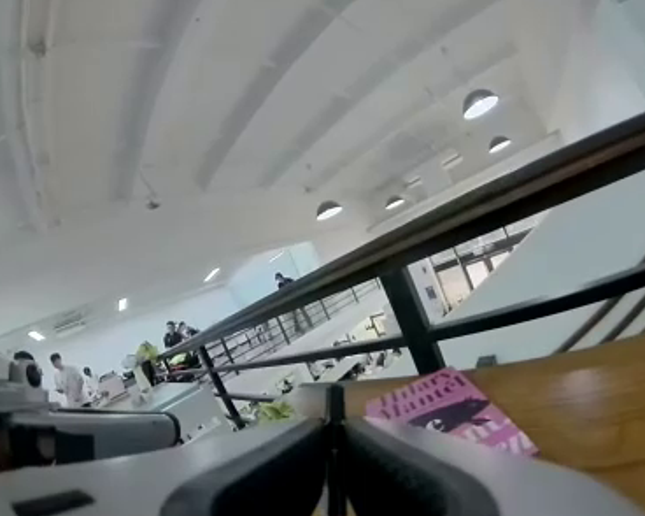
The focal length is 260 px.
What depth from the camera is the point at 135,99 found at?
2.42 m

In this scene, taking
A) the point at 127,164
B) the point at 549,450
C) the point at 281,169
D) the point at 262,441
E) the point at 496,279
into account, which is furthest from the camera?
the point at 281,169

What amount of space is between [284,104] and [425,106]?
254.8 centimetres

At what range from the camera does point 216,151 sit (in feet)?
12.99

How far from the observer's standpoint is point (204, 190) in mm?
4623

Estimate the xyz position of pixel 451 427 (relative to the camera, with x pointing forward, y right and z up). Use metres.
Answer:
(0.248, 0.150, -0.195)

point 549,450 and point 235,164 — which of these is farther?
point 235,164

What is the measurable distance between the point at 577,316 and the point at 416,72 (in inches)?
159.30

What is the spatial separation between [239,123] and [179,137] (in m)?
0.87

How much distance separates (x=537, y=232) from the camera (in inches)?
55.96

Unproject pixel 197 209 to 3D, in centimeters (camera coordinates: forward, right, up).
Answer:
(458.7, -228.7, 90.7)

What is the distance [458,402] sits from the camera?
28.6 cm

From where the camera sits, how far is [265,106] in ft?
11.62

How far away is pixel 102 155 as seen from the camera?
277.7 cm

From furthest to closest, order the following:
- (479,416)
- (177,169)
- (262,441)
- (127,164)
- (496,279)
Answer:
(177,169), (127,164), (496,279), (479,416), (262,441)

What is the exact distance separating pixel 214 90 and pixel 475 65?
4021 millimetres

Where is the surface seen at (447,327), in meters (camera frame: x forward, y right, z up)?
(0.501, 0.262, -0.142)

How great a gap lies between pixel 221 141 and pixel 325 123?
5.666 ft

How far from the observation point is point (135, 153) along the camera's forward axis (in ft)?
10.09

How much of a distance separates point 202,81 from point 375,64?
2.36 metres

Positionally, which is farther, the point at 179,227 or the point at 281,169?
the point at 281,169

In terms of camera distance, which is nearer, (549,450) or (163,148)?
(549,450)

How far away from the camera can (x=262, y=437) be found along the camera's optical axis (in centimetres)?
8.0
